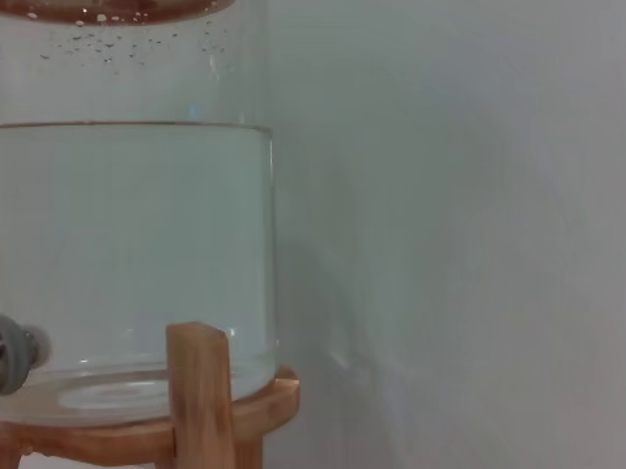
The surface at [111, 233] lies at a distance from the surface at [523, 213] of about twenty-one centimetres.
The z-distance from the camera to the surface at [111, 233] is thirty-two centimetres.
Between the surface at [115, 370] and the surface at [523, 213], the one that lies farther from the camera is the surface at [523, 213].
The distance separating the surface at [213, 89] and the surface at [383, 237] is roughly sixteen centimetres.
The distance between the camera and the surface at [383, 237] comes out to forty-six centimetres.
